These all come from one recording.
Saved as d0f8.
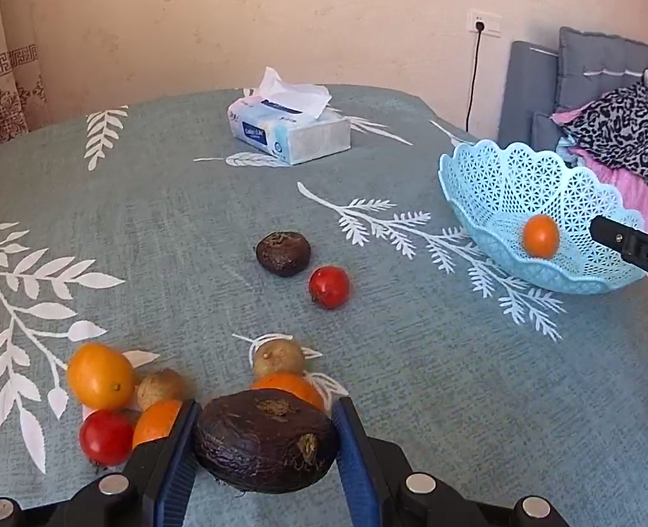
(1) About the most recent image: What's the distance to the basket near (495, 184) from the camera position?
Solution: around 388 mm
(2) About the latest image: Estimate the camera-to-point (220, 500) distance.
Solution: around 156 mm
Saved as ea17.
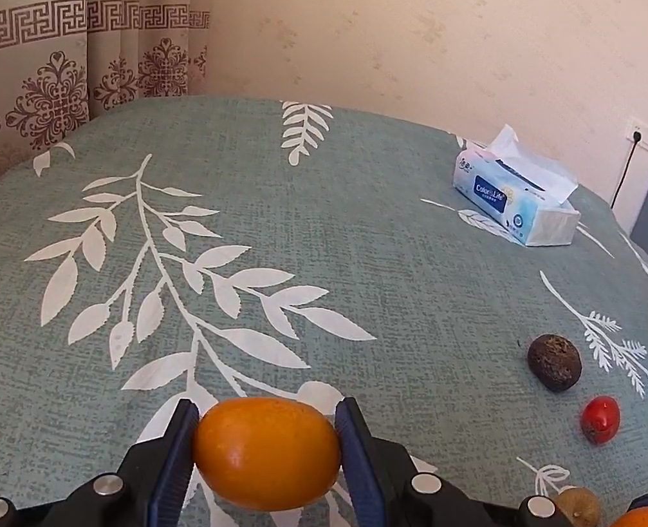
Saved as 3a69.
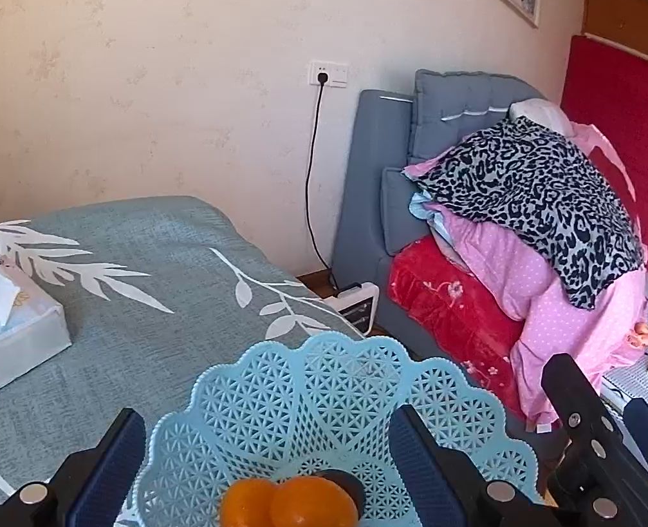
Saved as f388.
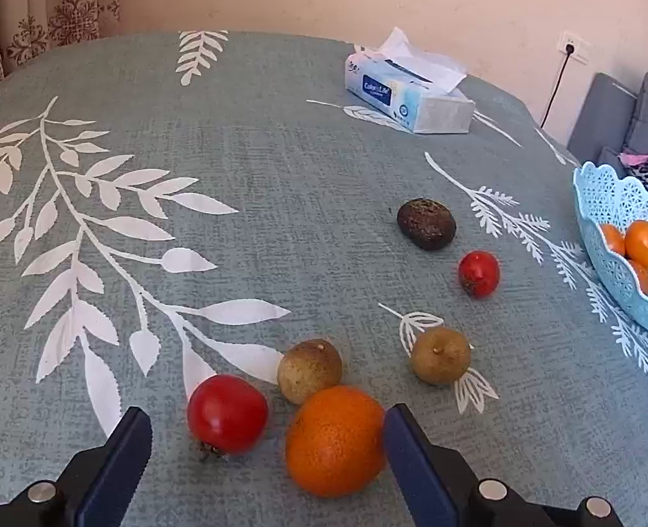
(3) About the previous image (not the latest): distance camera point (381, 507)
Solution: around 208 mm
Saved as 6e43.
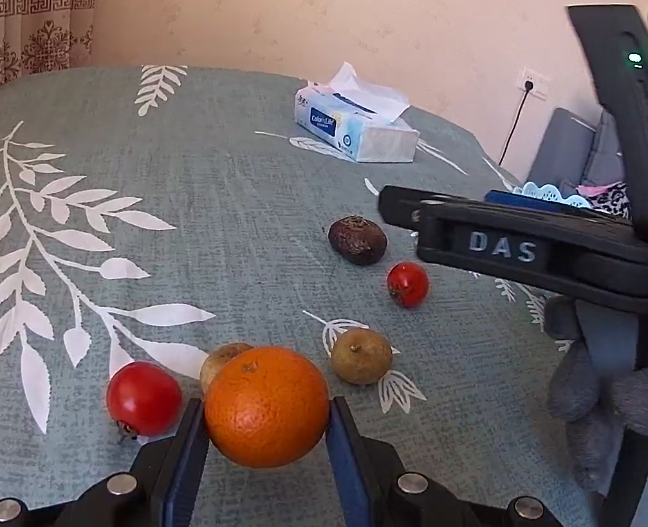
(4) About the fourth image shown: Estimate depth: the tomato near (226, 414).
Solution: around 123 mm
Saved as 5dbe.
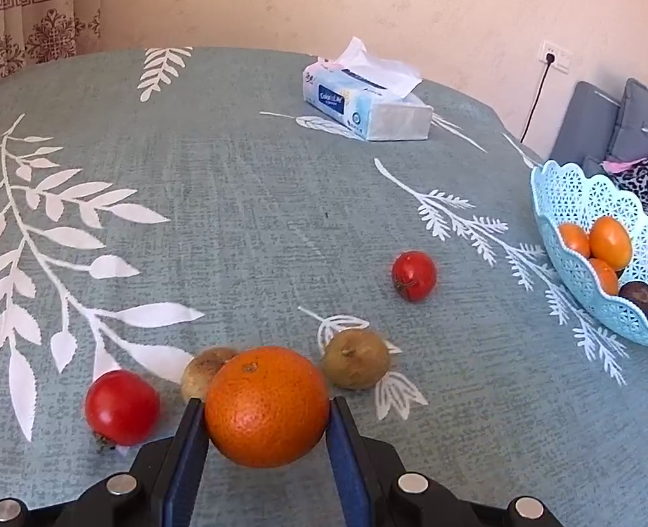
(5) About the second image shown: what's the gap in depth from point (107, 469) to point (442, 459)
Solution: around 38 mm
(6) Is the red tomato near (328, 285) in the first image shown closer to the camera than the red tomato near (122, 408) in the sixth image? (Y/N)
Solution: N
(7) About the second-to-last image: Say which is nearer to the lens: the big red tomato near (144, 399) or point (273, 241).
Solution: the big red tomato near (144, 399)
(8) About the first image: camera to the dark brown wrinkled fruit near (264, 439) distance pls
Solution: around 93 mm
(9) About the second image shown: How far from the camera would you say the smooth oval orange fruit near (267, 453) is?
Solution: around 93 mm
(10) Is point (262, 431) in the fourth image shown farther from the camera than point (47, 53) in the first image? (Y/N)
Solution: N
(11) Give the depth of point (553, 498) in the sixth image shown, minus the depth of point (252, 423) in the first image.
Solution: 44 mm
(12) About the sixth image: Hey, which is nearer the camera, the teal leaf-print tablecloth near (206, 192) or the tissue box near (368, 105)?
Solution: the teal leaf-print tablecloth
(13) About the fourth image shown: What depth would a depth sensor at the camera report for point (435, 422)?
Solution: around 163 mm
